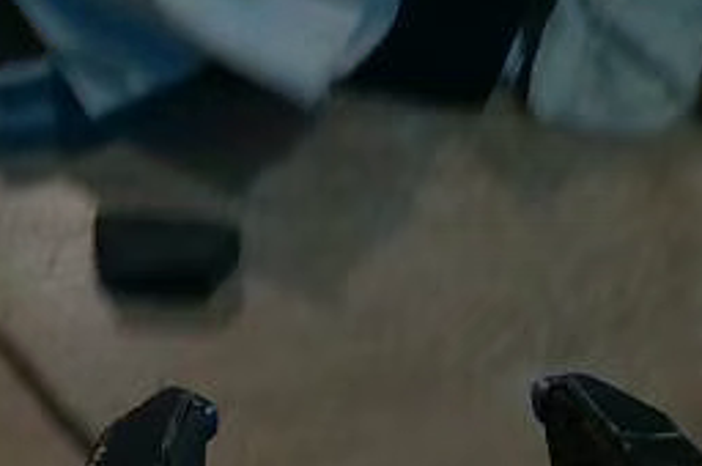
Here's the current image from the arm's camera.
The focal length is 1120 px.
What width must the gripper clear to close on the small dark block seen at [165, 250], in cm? 2.1 centimeters wide.
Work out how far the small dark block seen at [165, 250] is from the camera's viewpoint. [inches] Its depth is about 10.1 inches.
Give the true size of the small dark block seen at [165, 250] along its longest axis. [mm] I'd put the small dark block seen at [165, 250] at 34 millimeters.
